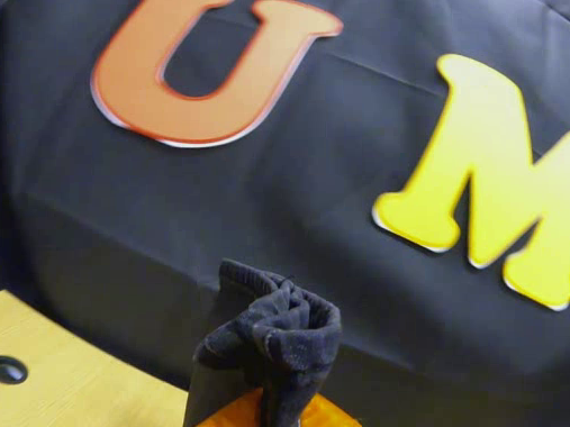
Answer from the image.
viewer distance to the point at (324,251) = 0.428 meters
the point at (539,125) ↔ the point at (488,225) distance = 0.184 meters
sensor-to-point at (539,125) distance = 0.398 meters
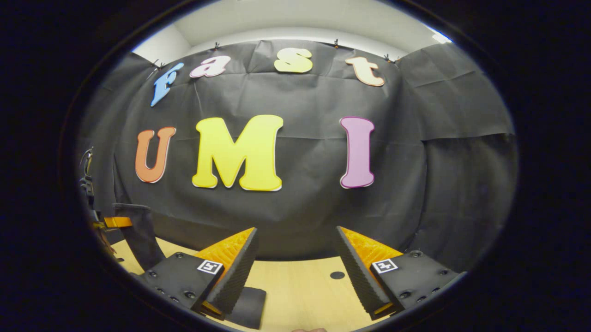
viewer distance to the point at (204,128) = 0.572 meters
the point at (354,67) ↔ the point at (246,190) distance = 0.964 meters
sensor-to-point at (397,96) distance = 0.577 meters
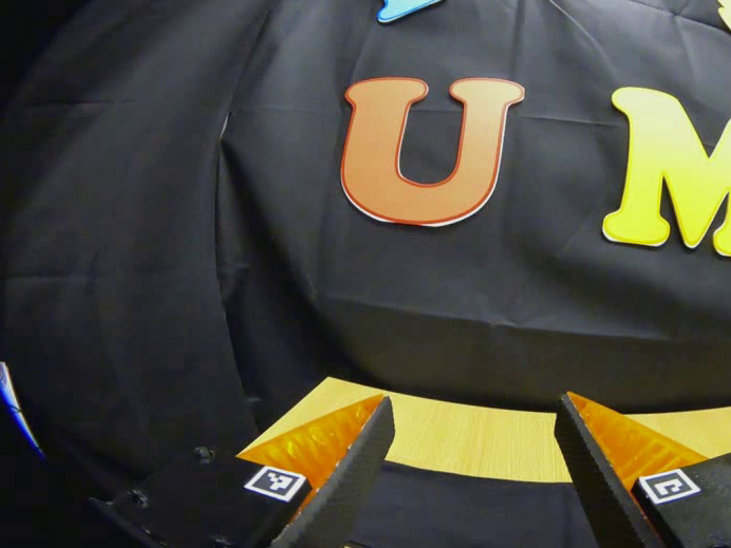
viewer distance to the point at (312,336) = 0.663 meters
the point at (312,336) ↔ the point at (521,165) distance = 0.515 meters
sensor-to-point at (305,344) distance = 0.676 meters
